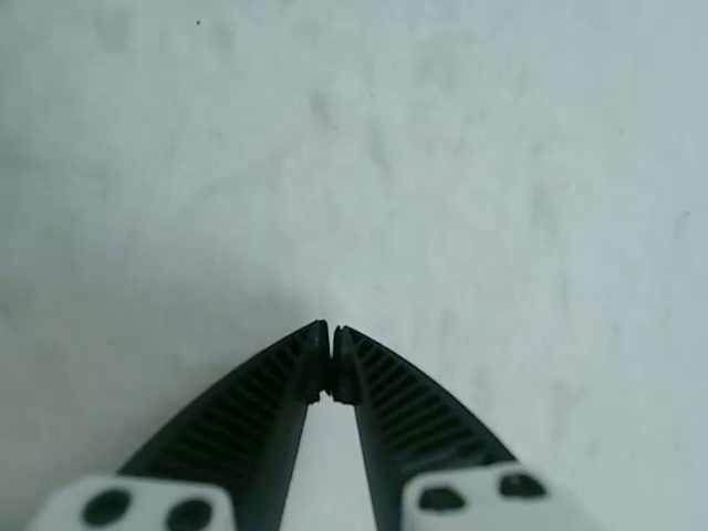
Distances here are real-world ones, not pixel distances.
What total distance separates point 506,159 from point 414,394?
9.4cm

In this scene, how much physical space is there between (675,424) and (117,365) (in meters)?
0.191

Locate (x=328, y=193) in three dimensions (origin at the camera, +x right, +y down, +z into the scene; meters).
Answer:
(-0.011, -0.021, 0.145)

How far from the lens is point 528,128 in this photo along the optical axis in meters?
0.166

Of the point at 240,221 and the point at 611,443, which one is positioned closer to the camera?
the point at 240,221

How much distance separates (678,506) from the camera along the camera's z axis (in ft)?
0.618

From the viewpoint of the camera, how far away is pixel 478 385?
0.526 feet

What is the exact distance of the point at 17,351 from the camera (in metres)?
0.123

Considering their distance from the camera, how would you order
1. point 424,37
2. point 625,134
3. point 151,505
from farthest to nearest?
1. point 625,134
2. point 424,37
3. point 151,505

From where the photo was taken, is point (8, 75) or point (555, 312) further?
point (555, 312)

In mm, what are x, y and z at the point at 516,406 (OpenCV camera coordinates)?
(49, 46, 165)

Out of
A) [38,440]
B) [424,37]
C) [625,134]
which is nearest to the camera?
[38,440]

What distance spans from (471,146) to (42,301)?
12.8cm

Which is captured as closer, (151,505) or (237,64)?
(151,505)

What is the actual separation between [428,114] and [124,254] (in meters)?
0.096

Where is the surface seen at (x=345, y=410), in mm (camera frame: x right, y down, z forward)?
(-6, 44, 150)

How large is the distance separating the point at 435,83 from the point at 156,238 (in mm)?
94

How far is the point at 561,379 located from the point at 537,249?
46 mm

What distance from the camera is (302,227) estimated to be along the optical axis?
143 millimetres

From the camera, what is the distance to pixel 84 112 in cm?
13.0

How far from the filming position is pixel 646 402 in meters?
0.183

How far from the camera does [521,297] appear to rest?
0.166 m

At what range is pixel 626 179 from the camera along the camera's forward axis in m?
0.180
